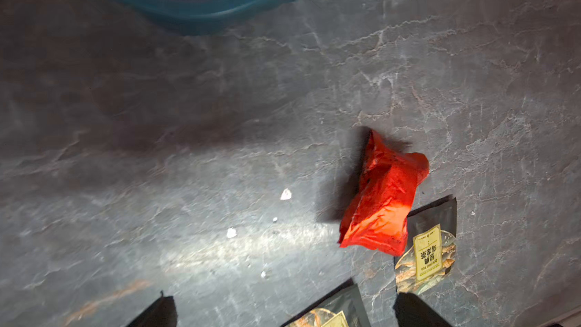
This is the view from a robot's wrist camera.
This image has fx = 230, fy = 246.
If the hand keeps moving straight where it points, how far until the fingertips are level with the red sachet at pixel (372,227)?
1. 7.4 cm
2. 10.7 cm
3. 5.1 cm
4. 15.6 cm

1

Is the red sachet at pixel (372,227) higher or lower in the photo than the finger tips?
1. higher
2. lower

1

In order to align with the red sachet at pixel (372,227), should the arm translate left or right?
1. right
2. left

1

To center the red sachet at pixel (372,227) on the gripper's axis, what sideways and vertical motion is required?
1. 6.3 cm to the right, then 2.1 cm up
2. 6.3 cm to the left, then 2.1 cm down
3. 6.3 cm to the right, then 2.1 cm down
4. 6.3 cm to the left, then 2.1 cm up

3

